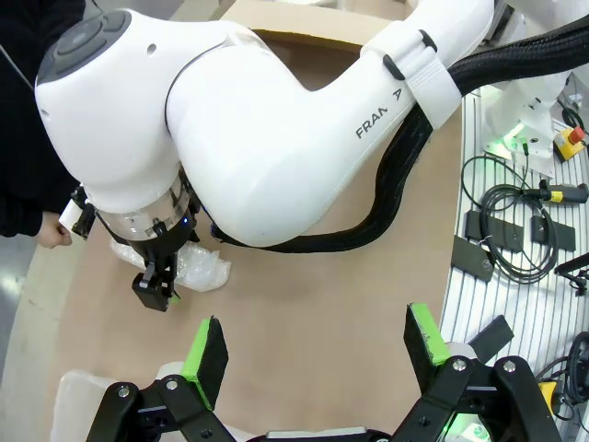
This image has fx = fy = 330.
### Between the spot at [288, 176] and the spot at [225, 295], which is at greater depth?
The spot at [225, 295]

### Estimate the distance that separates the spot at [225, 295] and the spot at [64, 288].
1.309 m

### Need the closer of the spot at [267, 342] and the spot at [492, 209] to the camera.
The spot at [267, 342]

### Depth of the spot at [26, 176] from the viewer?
0.467 m

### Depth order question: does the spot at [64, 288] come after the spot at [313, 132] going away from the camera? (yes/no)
Yes

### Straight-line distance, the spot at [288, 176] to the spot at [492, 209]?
0.665 m

